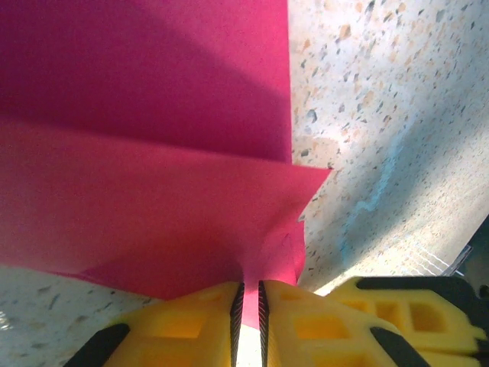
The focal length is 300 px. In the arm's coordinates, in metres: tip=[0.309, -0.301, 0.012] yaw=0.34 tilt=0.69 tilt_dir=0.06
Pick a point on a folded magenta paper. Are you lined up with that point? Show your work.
Folded magenta paper: at (152, 191)
Where the gripper would land if lowered vertically: (245, 289)
Error right in the image: about -0.021 m
Error up in the image: about 0.050 m
Image right, in the arm's axes = (cos(yaw), sin(yaw)) = (cos(0.34), sin(0.34)) = (0.943, 0.333)
Image up, in the arm's axes = (-sin(yaw), cos(yaw)) = (-0.333, 0.943)
Move = error right * image right + error up * image up = -0.021 * (0.943, 0.333) + 0.050 * (-0.333, 0.943) = (-0.036, 0.040) m
Goal = tip + move = (0.309, -0.301) + (-0.036, 0.040) = (0.273, -0.261) m
Length of the move = sqrt((-0.036)^2 + 0.040^2) = 0.054 m
Lined up (within 0.02 m)? 0.054 >= 0.02, so no
